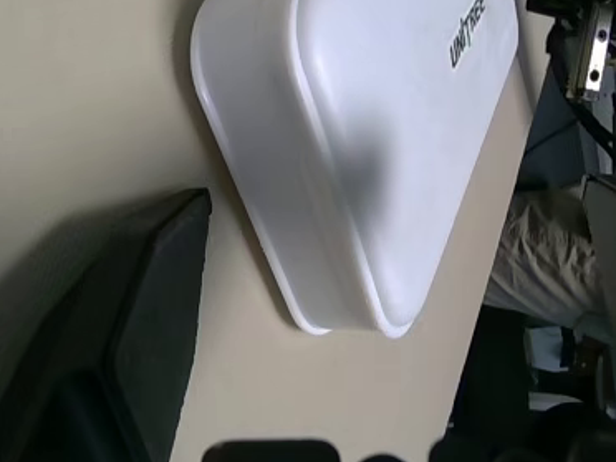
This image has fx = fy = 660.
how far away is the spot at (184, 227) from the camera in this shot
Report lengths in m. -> About 0.111 m
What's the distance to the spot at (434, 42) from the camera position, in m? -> About 0.179 m
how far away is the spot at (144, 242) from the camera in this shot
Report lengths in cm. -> About 10.1 cm
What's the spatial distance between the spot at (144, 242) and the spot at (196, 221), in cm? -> About 1.8 cm
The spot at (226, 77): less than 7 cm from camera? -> No
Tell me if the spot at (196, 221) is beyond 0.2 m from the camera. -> No
